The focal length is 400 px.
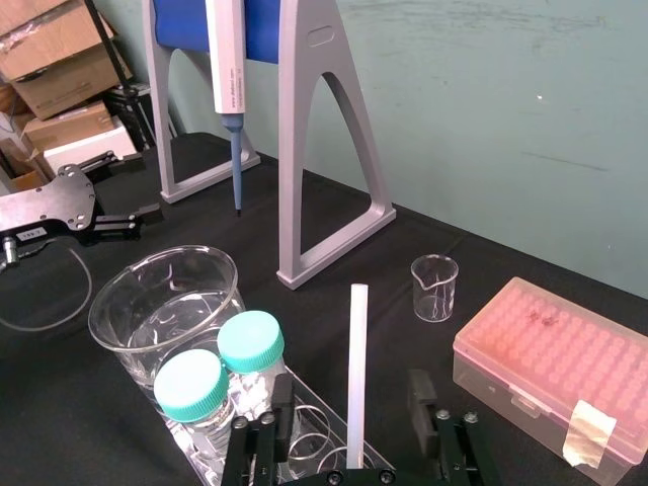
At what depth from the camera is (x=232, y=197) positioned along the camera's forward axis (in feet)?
1.88

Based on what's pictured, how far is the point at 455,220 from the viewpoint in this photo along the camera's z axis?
0.80 meters

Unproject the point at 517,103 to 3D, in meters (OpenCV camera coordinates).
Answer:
(0.282, -0.217, 0.589)

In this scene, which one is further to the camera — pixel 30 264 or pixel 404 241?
pixel 30 264

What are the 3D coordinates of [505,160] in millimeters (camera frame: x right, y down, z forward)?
(292, -146, 652)

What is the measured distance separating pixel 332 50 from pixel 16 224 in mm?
307

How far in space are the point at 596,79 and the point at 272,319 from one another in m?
0.53

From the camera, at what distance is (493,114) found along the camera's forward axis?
62.6 cm

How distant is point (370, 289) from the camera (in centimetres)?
39.9

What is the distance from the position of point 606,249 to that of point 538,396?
1.582 ft

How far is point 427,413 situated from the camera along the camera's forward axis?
154mm

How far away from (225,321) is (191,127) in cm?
148.6

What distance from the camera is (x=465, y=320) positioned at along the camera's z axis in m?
0.35

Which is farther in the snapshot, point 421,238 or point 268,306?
point 421,238

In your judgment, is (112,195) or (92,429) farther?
(112,195)

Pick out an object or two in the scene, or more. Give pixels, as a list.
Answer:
- rod [355,354]

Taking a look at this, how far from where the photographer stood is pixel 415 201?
853mm

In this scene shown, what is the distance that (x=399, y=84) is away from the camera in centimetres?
72.4
